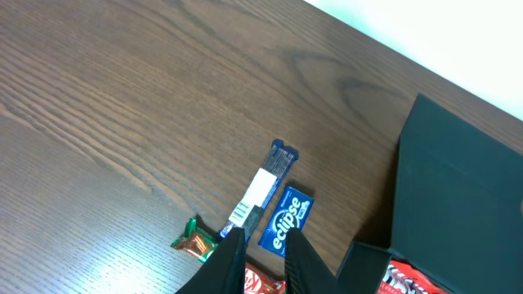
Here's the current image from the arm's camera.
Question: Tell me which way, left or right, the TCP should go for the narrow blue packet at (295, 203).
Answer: Right.

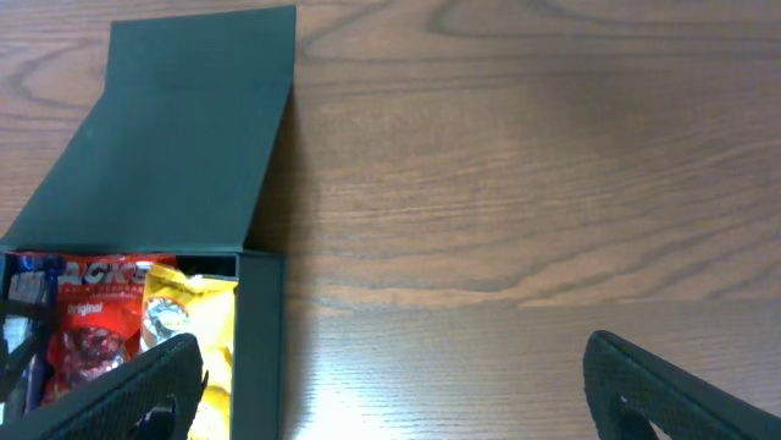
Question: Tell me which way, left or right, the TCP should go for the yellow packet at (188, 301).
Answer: Left.

